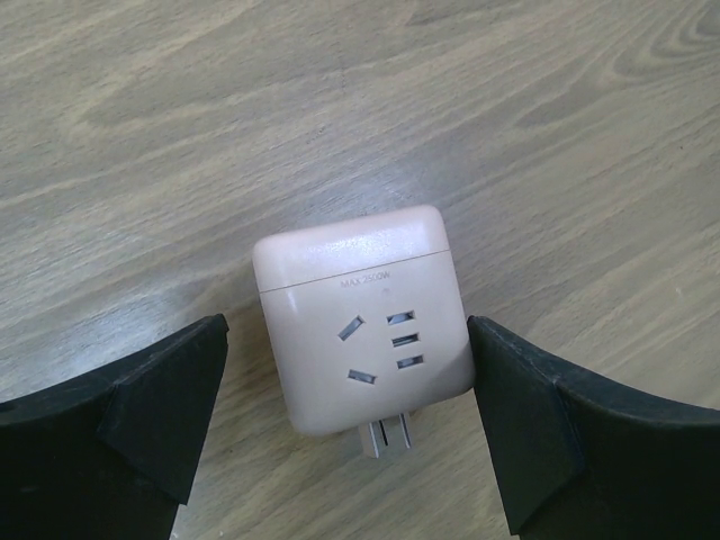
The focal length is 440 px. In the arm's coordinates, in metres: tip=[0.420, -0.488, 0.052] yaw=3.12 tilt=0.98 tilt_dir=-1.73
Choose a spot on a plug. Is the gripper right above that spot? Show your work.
Plug: at (361, 300)
Where the gripper would land: (345, 324)
Error right in the picture ~ 0.000 m
Error up in the picture ~ 0.007 m
Picture right, in the arm's axes = (cos(yaw), sin(yaw)) = (cos(3.12), sin(3.12)) = (-1.000, 0.022)
Picture up, in the arm's axes = (-sin(yaw), cos(yaw)) = (-0.022, -1.000)
Move = error right * picture right + error up * picture up = 0.000 * (-1.000, 0.022) + 0.007 * (-0.022, -1.000) = (0.000, -0.007) m
Target = tip + move = (0.420, -0.488) + (0.000, -0.007) = (0.420, -0.495) m
Distance to move = sqrt(0.000**2 + (-0.007)**2) = 0.007 m
Lined up (within 0.02 m)? 0.007 < 0.02, so yes
